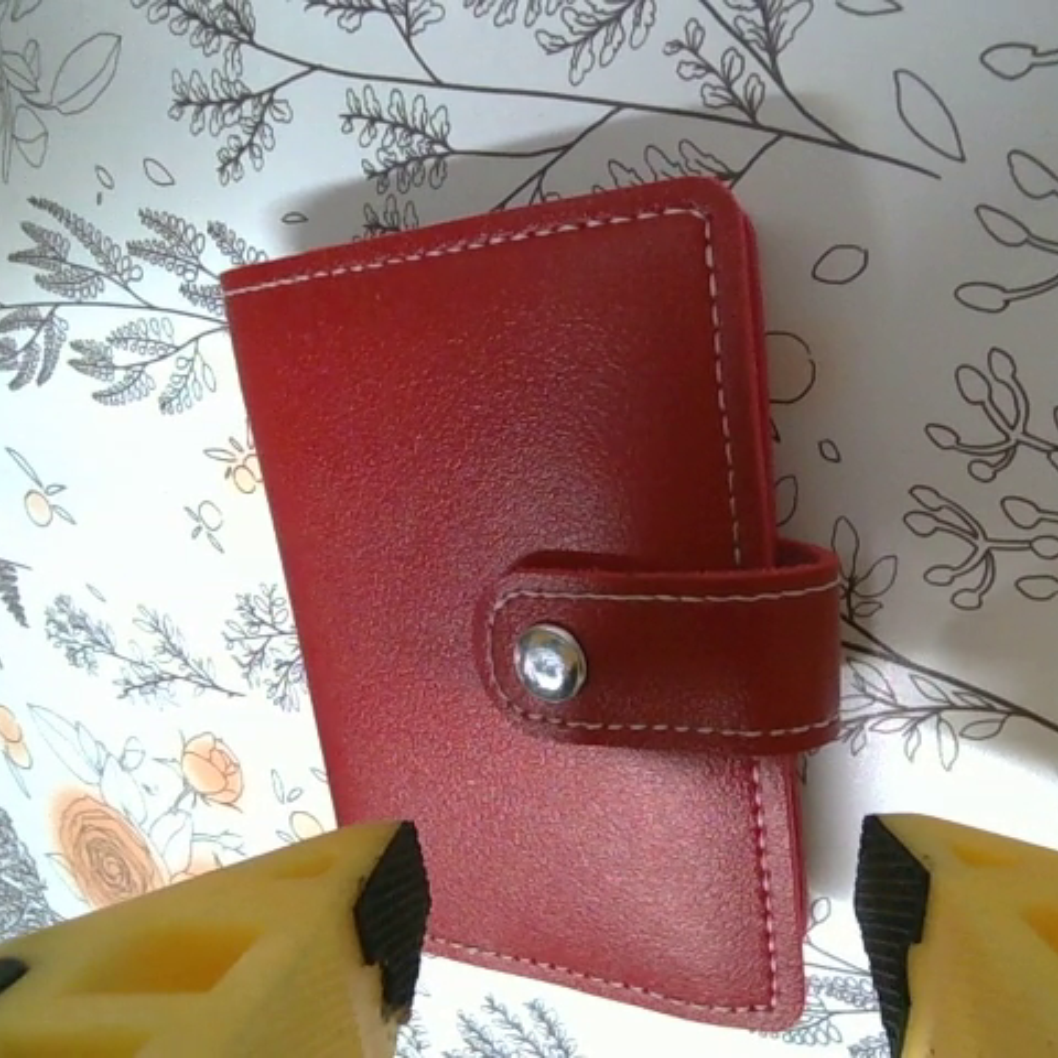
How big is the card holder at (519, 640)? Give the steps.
Physical size: about 10.4 cm
Edges: (482, 216), (657, 1008)
Apparent size = sqrt((657 - 482)^2 + (1008 - 216)^2) = 811 px
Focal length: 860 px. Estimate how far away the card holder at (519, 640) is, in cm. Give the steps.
Distance = focal length * physical size / apparent size = 860 * 10.4 / 811 = 11.0 cm
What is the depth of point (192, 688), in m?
0.172
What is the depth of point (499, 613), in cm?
10.3
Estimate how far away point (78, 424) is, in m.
0.164
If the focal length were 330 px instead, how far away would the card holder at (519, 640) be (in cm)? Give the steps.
Distance = focal length * physical size / apparent size = 330 * 10.4 / 811 = 4.2 cm
